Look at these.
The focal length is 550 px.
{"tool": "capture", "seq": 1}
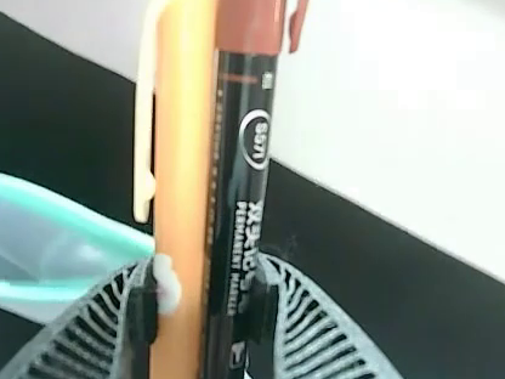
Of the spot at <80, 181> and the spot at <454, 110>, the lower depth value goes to the spot at <454, 110>.
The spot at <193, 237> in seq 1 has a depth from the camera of 12.3 cm.
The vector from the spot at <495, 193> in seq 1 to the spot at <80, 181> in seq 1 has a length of 34.8 cm.
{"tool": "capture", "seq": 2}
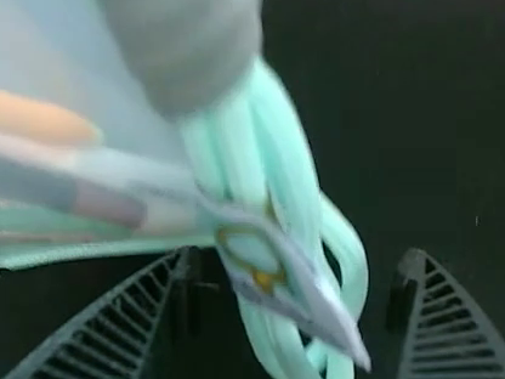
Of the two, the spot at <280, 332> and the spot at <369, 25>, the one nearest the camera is the spot at <280, 332>.
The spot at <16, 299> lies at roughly 22.5 cm from the camera.
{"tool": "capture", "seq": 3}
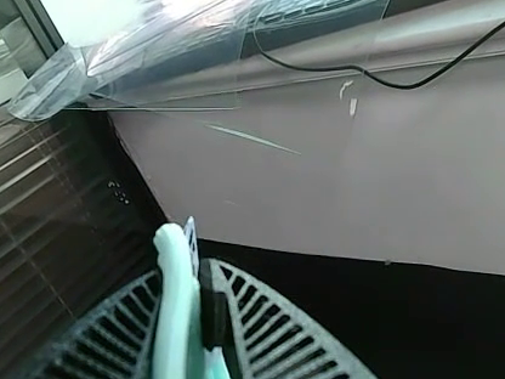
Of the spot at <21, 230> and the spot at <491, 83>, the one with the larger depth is the spot at <21, 230>.
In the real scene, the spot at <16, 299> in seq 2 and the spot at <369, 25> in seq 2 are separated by 21.2 cm, point to point.
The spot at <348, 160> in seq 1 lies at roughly 48.3 cm from the camera.
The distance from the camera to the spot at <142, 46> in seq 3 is 60.2 cm.
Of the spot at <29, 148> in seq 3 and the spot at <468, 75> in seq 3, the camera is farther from the spot at <29, 148> in seq 3.
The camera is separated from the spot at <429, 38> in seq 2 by 27.3 cm.
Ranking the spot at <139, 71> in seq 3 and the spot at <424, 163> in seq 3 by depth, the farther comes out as the spot at <139, 71> in seq 3.
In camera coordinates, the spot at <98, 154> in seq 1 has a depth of 51.7 cm.
